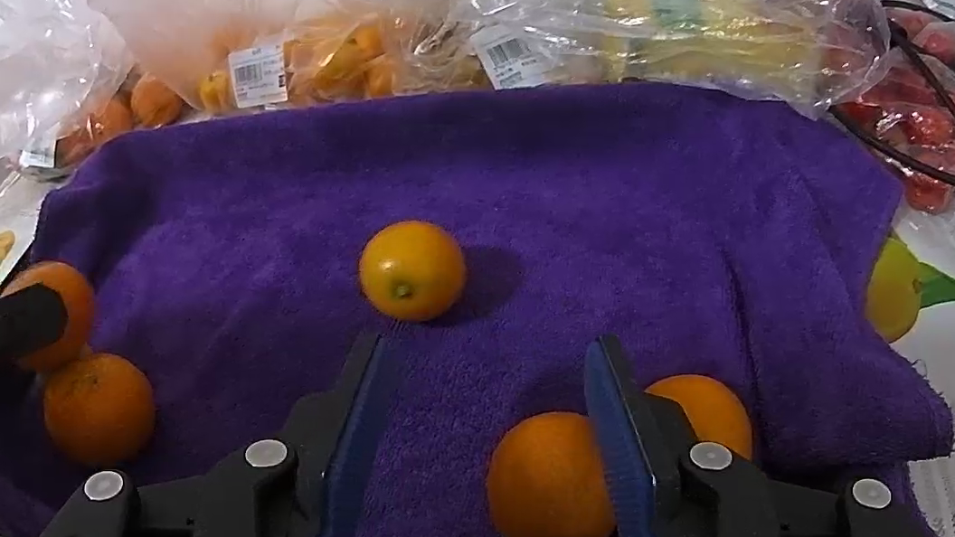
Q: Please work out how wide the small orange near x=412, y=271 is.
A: 3.4 cm
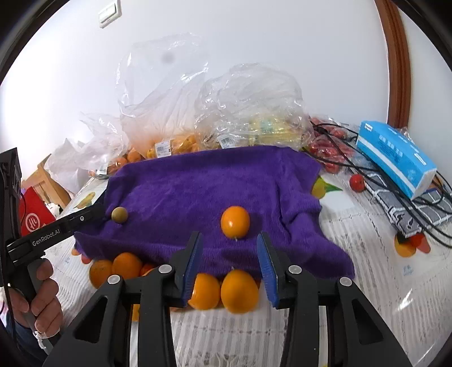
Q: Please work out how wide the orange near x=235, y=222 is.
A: 3.1 cm
